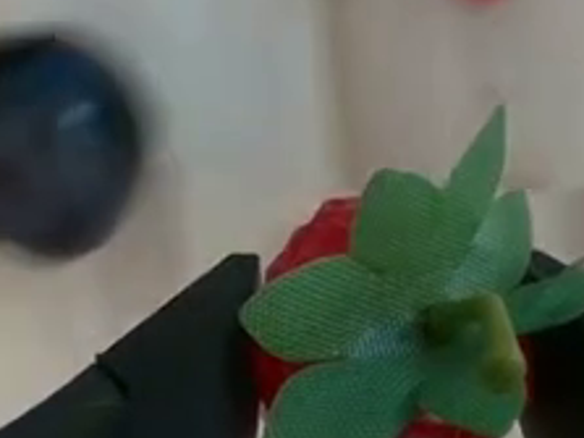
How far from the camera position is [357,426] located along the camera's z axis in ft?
0.28

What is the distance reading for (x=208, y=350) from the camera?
0.258 feet

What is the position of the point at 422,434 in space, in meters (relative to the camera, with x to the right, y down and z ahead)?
(0.013, 0.021, 0.086)

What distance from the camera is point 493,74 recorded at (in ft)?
0.83

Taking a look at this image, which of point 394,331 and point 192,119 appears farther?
point 192,119

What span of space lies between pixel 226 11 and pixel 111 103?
5.7cm

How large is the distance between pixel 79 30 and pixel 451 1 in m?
0.11

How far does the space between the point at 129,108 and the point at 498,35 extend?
0.372 ft

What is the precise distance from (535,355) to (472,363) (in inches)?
0.54

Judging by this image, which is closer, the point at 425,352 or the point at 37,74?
the point at 425,352

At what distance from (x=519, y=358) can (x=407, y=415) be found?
12mm

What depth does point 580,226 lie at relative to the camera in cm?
25.8

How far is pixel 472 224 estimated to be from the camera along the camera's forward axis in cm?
8.6

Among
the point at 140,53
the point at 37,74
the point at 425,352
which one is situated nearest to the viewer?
the point at 425,352

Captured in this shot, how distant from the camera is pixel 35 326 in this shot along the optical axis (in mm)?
246

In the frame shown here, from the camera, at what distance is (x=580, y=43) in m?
0.25

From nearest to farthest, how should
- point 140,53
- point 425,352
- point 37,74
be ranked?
point 425,352, point 37,74, point 140,53

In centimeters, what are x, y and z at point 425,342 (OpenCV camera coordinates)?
(1.3, 1.2, 8.5)

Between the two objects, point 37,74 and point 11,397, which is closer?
point 37,74

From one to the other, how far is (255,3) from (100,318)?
3.95 inches

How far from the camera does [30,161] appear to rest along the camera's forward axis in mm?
195

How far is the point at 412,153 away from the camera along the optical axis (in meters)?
0.25

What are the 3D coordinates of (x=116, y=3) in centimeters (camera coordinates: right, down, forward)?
(-5.0, -6.1, 24.1)
